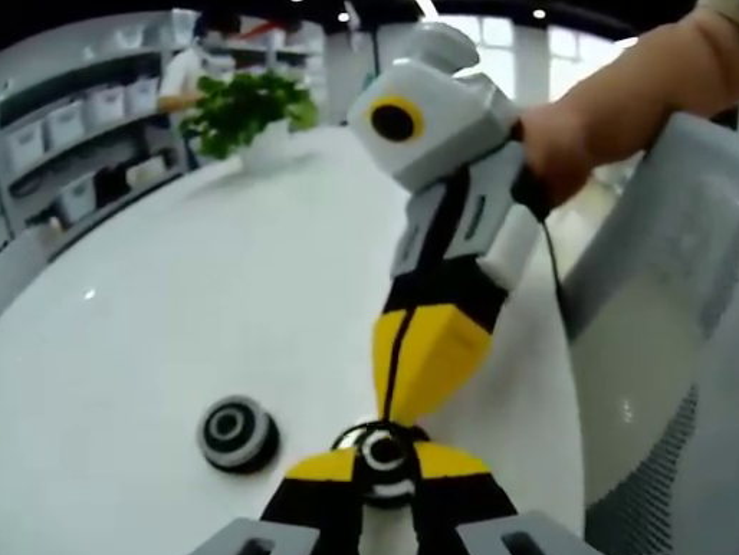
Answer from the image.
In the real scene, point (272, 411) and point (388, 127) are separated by 168 millimetres, point to point.
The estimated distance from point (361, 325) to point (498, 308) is 121 millimetres.
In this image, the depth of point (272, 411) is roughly 159 millimetres.
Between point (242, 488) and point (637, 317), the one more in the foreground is point (242, 488).
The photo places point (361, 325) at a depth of 215 millimetres.
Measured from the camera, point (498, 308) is 110 millimetres away.
